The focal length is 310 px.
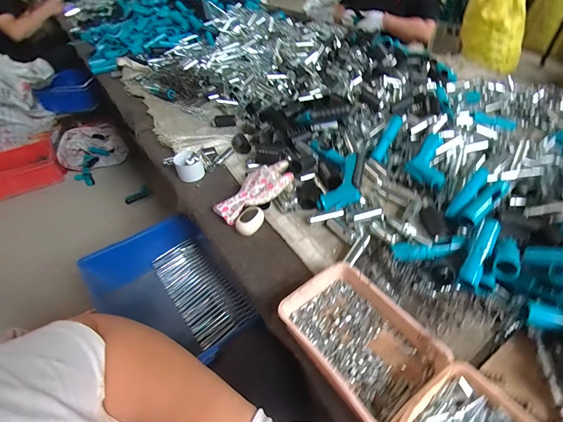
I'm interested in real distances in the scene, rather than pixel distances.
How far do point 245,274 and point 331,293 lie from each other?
15.4 cm

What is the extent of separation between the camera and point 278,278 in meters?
0.529

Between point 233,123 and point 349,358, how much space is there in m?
0.763

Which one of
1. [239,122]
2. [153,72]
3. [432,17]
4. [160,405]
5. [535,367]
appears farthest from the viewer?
[432,17]

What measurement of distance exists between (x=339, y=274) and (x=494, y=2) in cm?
265.2

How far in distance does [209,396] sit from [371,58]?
119.1 cm

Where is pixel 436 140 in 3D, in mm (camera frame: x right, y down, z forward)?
(343, -156, 686)

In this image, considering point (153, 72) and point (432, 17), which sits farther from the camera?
point (432, 17)

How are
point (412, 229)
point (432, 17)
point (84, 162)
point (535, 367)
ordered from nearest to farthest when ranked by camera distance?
point (535, 367), point (412, 229), point (432, 17), point (84, 162)

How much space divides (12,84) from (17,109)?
12.9cm

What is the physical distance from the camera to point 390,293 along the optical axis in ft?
1.573

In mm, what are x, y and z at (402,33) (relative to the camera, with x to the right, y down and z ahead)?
(620, -912, 1591)

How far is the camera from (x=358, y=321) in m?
0.460

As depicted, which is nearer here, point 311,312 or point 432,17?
point 311,312

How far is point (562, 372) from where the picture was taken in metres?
0.378

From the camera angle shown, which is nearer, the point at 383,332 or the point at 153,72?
the point at 383,332

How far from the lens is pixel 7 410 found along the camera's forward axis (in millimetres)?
208

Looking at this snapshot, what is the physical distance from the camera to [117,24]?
1.359 m

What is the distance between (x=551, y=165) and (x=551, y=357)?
398 millimetres

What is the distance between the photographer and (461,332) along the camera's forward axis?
1.458 feet

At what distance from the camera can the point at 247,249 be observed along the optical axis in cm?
58.0

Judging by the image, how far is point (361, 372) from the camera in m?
0.406

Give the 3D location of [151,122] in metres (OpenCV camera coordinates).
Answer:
(-0.425, -0.290, 1.006)
